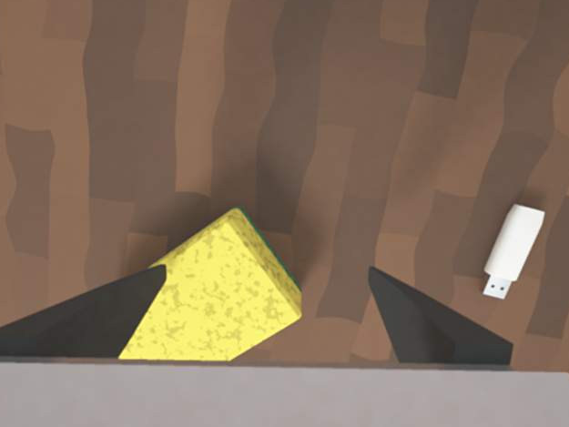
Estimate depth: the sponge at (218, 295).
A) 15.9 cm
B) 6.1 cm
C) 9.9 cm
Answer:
A)
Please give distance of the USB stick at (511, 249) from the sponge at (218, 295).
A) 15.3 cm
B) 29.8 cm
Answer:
A)
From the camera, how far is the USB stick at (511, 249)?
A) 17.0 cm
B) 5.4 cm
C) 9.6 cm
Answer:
A)
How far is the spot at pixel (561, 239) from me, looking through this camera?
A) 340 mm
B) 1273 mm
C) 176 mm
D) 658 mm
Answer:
C)
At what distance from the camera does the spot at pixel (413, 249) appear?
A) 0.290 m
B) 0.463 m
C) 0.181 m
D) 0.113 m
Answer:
C)
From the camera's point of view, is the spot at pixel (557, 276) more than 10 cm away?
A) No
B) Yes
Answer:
B)
